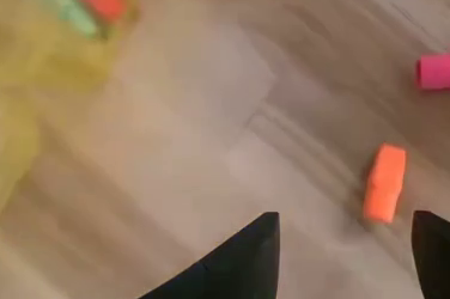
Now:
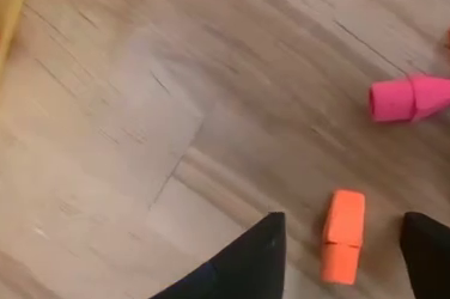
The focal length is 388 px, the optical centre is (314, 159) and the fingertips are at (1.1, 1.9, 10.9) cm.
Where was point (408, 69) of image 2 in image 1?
out of view
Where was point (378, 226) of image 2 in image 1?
[415, 178]
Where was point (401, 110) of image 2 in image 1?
[442, 81]
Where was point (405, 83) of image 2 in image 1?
[447, 58]
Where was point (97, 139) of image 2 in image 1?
[190, 91]
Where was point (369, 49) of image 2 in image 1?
[419, 28]
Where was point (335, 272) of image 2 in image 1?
[375, 211]
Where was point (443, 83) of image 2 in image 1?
out of view
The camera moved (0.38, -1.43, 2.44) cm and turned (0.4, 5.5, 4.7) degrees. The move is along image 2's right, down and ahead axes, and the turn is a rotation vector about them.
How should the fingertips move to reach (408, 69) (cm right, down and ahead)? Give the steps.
Same point in image 1: out of view, so can't triangulate
Depth by eye ≈ 10.9 cm
Right of the camera = (x - centre x) × depth / focal length = (408 - 314) × 10.9 / 388 = 2.6 cm
Down from the camera = (y - centre y) × depth / focal length = (69 - 159) × 10.9 / 388 = -2.5 cm
From the fingertips = (right, down, depth) - fingertips = (2.6, -2.5, 10.9) - (1.1, 1.9, 10.9) = (1.5, -4.4, 0.0) cm
Between the fingers? no
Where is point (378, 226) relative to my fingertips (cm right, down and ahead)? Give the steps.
Same point in image 1: (415, 178)
Lens distortion: small
Corrected for the turn = (415, 178) rotated by (-0.4, -5.5, -4.7) degrees = (377, 174)
Shift in y = 174 - 226 = -52 px
Pixels from centre = 174 - 159 = 15 px
Depth = (focal length × move down - pixels from centre × move ahead) / shift = (388 × (-1.43) - 15 × 2.44) / (-52) = (-554.84 - 36.6) / (-52) = -591.44 / (-52) = 11.4 cm
Right of the camera = (x - centre x) × depth / focal length = (378 - 314) × 11.4 / 388 = 1.9 cm
Down from the camera = (y - centre y) × depth / focal length = (226 - 159) × 11.4 / 388 = 2.0 cm
From the fingertips = (right, down, depth) - fingertips = (1.9, 2.0, 11.4) - (1.1, 1.9, 10.9) = (0.8, 0.1, 0.5) cm
Between the fingers? yes
